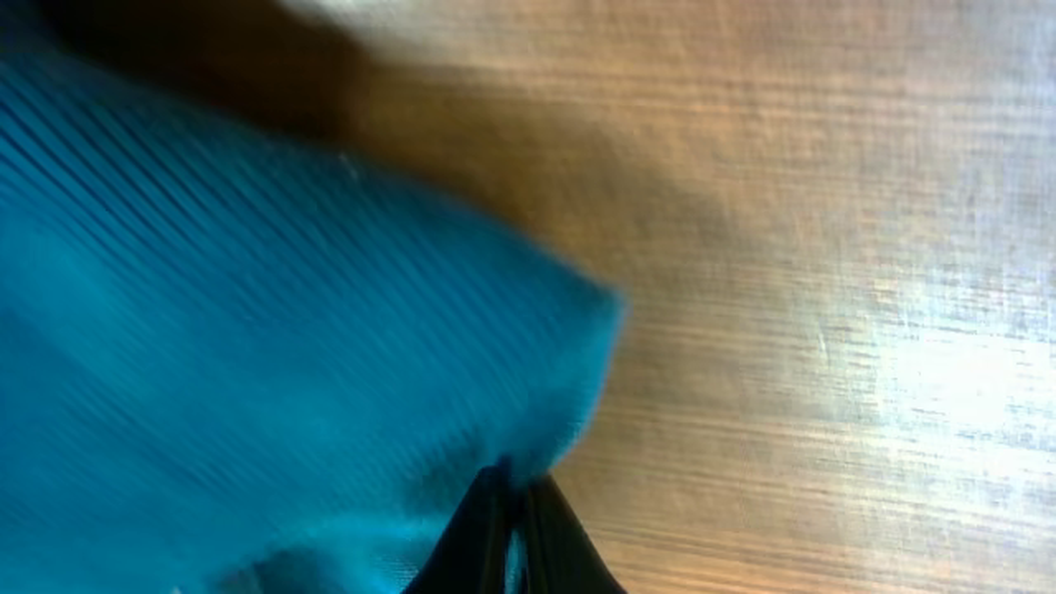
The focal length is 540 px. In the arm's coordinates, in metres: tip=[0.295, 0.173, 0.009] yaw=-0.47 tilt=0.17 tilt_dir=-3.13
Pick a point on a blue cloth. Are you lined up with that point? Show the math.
Blue cloth: at (294, 340)
Where the gripper would land: (537, 414)
Error right in the picture ~ -0.041 m
Error up in the picture ~ 0.024 m
Picture right, in the arm's axes = (cos(yaw), sin(yaw)) = (cos(-0.47), sin(-0.47)) = (0.892, -0.453)
Picture up, in the arm's axes = (-sin(yaw), cos(yaw)) = (0.453, 0.892)
Move = error right * picture right + error up * picture up = -0.041 * (0.892, -0.453) + 0.024 * (0.453, 0.892) = (-0.026, 0.040) m
New position = tip + move = (0.295, 0.173) + (-0.026, 0.040) = (0.269, 0.213) m
Distance to move = sqrt((-0.026)**2 + 0.040**2) = 0.048 m
Lined up (within 0.02 m)? 0.048 >= 0.02, so no
